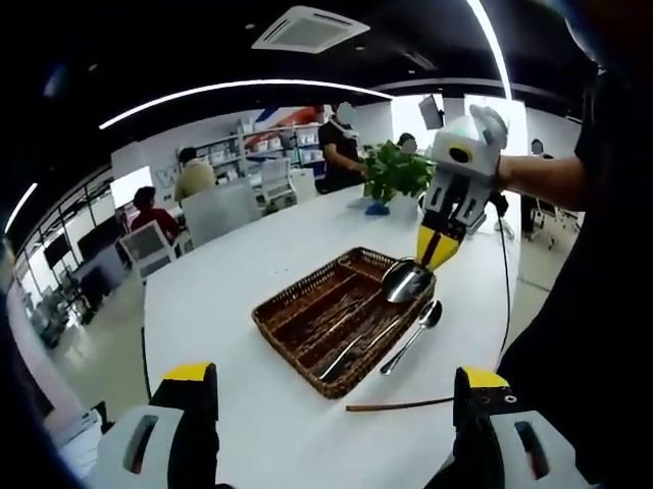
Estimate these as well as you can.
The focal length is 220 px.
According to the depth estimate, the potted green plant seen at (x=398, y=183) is 79.0cm from the camera.
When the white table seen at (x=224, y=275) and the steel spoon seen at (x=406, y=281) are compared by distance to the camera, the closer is the steel spoon.
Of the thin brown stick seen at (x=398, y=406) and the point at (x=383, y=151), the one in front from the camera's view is the thin brown stick seen at (x=398, y=406).
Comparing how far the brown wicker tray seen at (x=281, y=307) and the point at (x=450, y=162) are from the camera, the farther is the brown wicker tray seen at (x=281, y=307).
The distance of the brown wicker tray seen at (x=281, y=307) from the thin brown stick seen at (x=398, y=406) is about 32.6cm.
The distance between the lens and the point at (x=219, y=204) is 112.2cm.
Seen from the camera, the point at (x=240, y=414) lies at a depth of 26.6cm.
